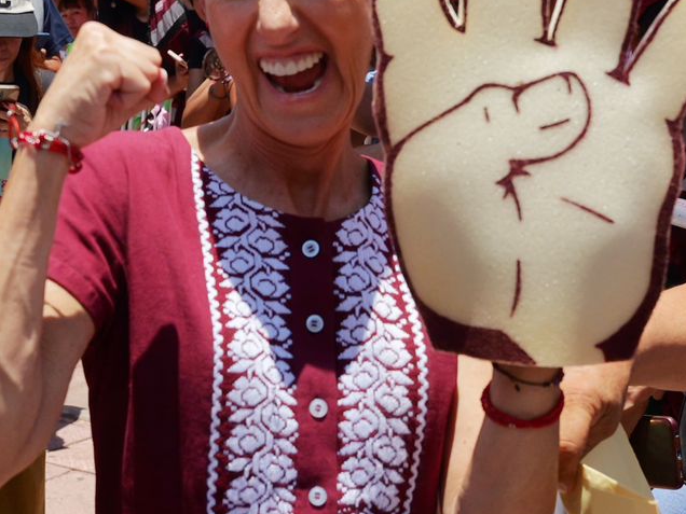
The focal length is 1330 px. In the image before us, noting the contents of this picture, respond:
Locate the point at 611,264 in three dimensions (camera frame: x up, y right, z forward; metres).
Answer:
(-0.01, 0.25, 1.28)

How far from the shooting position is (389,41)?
1.28 metres

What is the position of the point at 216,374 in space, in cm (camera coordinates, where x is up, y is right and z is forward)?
(-13, -14, 147)

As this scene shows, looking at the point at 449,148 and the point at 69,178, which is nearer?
the point at 449,148

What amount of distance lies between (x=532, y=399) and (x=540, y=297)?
0.51 feet

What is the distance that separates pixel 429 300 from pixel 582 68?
27cm

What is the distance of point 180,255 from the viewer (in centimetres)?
150

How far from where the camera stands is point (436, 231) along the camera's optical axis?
1.30 metres

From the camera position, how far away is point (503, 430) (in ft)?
4.70

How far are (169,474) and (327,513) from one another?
0.18 meters

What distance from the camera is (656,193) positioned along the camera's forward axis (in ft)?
4.19

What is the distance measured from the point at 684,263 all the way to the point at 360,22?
162 centimetres

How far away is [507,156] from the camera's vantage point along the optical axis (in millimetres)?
1276

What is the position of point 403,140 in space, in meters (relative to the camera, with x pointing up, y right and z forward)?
(0.11, 0.06, 1.30)

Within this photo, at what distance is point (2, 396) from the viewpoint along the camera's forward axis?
1.34 m

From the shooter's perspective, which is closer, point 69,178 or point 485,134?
point 485,134

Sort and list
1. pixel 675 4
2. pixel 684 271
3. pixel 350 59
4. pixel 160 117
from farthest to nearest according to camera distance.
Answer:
pixel 160 117, pixel 684 271, pixel 350 59, pixel 675 4

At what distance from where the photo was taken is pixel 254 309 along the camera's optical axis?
150 cm

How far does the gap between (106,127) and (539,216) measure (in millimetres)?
443

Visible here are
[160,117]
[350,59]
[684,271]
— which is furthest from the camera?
[160,117]

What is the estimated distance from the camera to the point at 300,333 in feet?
4.94

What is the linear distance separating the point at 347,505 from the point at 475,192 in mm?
417

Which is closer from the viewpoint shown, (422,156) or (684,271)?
(422,156)
